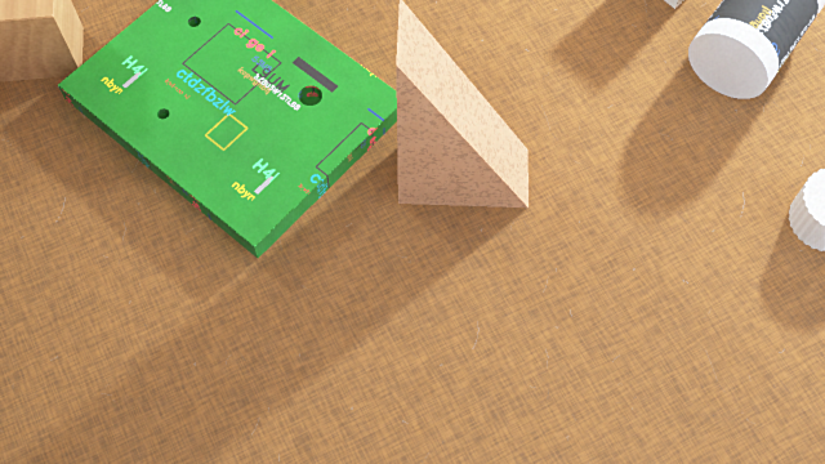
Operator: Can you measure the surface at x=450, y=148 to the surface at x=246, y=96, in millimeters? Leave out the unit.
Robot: 167
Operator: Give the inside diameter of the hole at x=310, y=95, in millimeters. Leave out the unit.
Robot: 17
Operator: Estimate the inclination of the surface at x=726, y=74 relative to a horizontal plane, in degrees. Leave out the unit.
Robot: 90
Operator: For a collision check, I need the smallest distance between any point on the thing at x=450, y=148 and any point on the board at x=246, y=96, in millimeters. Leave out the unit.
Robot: 15
